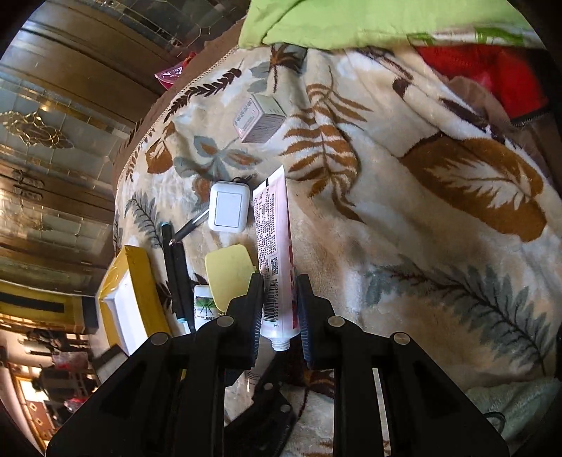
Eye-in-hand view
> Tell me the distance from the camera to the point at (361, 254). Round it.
6 inches.
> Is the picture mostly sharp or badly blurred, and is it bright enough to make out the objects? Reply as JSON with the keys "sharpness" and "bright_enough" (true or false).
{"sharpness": "mostly sharp", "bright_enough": true}
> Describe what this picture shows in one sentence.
Black gripper fingers reach towards a slim pink-and-white tube lying among small items, including a white case and a small box, on a leaf-patterned cloth.
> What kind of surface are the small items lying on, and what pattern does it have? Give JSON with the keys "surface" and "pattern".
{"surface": "fabric", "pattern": "leaves"}
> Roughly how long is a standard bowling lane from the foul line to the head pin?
About 18 metres (60 feet)
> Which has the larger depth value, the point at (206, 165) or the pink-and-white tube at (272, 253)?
Farther: the point at (206, 165)
